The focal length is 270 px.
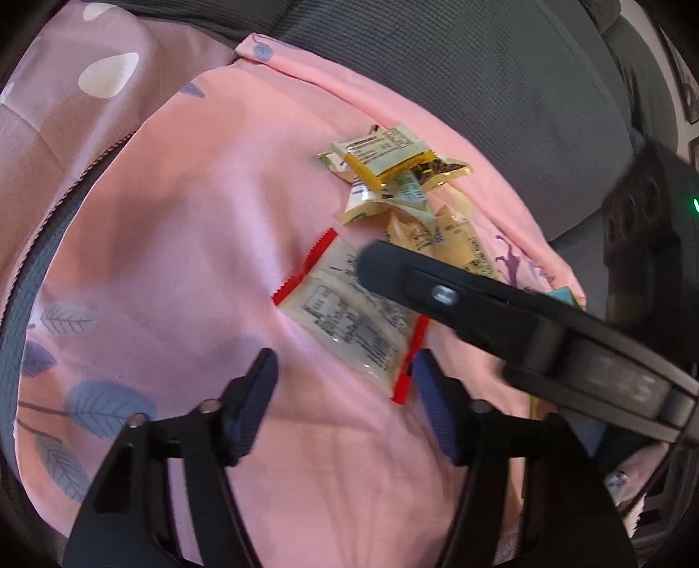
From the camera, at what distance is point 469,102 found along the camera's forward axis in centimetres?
25.8

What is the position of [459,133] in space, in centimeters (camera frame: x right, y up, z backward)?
(14.5, 20.3, -29.6)

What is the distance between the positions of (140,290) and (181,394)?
52mm

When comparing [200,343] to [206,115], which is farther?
[206,115]

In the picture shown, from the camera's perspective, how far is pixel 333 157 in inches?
7.79

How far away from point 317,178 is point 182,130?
105 mm

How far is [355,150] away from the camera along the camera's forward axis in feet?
0.524

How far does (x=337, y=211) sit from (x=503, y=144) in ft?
0.943

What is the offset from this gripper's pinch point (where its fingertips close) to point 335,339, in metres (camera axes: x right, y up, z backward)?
(-0.007, 0.008, -0.004)

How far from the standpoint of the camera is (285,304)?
13.1 cm

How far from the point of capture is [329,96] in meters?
0.234

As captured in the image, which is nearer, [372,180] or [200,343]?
[200,343]

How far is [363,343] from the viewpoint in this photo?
14.2 centimetres

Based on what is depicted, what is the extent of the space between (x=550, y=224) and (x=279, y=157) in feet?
1.712

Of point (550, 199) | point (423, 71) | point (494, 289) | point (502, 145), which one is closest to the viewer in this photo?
point (494, 289)

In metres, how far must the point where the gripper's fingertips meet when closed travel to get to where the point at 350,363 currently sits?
0.008

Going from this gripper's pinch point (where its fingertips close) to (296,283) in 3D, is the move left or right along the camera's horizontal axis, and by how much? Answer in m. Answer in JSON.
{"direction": "left", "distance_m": 0.028}

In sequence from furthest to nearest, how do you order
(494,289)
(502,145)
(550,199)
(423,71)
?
(550,199) > (502,145) > (423,71) > (494,289)

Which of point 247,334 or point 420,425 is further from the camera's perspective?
point 420,425

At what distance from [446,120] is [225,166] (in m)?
0.282

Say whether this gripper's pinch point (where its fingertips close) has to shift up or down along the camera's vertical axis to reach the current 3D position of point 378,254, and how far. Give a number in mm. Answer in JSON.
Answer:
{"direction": "up", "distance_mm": 46}

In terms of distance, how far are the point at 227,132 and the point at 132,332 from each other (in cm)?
14.7

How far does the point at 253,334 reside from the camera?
0.127 m

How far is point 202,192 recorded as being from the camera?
13.4cm

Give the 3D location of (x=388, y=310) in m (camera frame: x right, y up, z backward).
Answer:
(0.023, -0.015, -0.163)

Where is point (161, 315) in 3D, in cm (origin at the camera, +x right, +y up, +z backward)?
(-8.8, -1.4, -10.2)

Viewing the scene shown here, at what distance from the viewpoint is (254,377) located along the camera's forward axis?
0.092 metres
